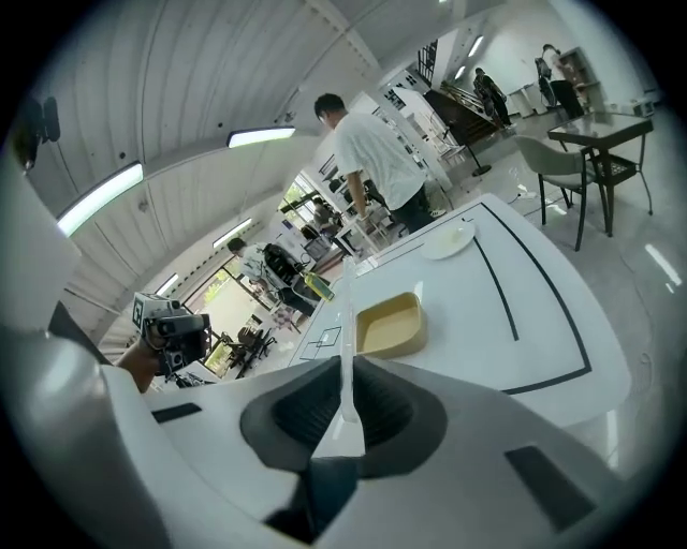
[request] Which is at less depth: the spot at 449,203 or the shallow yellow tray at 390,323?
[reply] the shallow yellow tray at 390,323
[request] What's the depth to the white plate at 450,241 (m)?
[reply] roughly 0.38m
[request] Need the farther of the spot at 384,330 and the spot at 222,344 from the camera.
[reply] the spot at 222,344
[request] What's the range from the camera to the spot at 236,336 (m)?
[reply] roughly 4.10m
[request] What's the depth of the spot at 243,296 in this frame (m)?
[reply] roughly 4.52m
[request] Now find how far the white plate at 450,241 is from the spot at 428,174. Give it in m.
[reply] roughly 3.53m
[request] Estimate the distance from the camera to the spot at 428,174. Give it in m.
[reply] roughly 2.85m
